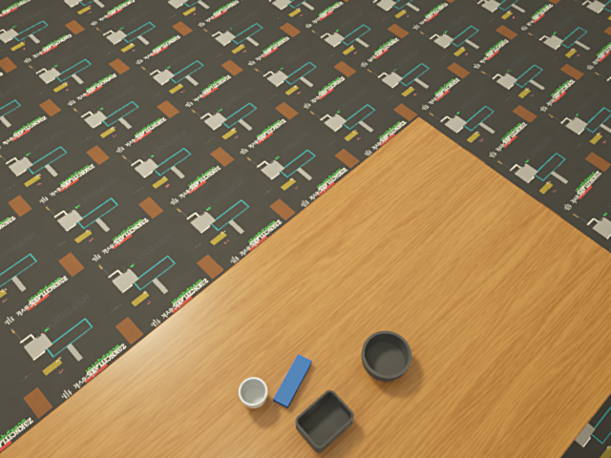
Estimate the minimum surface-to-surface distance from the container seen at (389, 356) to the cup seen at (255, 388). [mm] 168 millimeters
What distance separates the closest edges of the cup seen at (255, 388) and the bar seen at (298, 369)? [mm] 11 millimeters
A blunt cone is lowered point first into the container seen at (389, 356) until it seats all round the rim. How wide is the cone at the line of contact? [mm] 75 millimeters
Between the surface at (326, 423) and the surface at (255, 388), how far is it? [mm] 132 millimeters
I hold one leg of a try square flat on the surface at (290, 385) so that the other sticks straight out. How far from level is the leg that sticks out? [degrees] 90 degrees
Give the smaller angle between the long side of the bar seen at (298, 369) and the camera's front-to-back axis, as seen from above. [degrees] 27 degrees
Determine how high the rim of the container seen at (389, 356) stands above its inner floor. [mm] 31 millimeters
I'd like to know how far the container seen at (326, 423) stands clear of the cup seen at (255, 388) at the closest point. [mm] 59 millimeters
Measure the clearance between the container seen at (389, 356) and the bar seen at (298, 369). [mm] 85 millimeters
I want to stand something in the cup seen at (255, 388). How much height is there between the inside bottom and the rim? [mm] 33 millimeters
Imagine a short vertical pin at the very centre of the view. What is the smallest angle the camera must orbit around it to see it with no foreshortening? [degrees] 58 degrees
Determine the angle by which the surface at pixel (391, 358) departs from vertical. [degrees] 90 degrees
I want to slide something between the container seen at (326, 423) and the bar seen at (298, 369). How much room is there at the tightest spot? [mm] 27 millimeters
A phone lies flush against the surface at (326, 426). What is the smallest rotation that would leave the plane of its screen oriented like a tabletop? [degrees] 0 degrees
